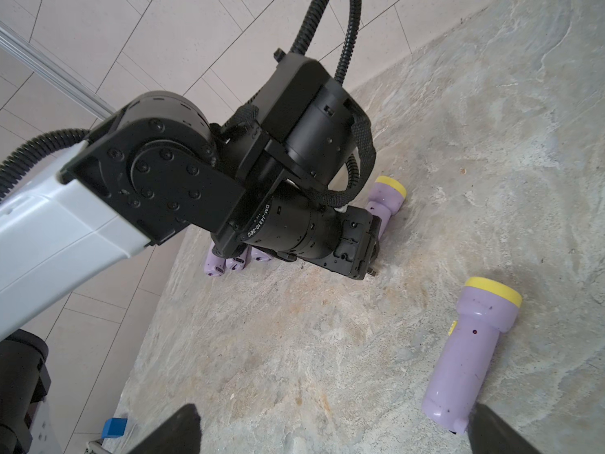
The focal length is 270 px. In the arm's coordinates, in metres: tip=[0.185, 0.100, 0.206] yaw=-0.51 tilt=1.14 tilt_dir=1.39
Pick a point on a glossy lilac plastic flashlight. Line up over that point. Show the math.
Glossy lilac plastic flashlight: at (487, 304)
Where the gripper would land: (470, 437)
Error right in the picture ≈ 0.045 m
Error up in the picture ≈ 0.088 m
Picture right, in the arm's axes = (cos(yaw), sin(yaw)) = (cos(-0.51), sin(-0.51)) = (0.873, -0.488)
Picture up, in the arm's axes = (-sin(yaw), cos(yaw)) = (0.488, 0.873)
Move = error right · picture right + error up · picture up = 0.045 · (0.873, -0.488) + 0.088 · (0.488, 0.873) = (0.082, 0.055) m
Goal = tip + move = (0.185, 0.100) + (0.082, 0.055) = (0.267, 0.155) m
Distance to move = √(0.082² + 0.055²) = 0.099 m
Lined up before the move (within 0.02 m)? 0.099 ≥ 0.02, so no
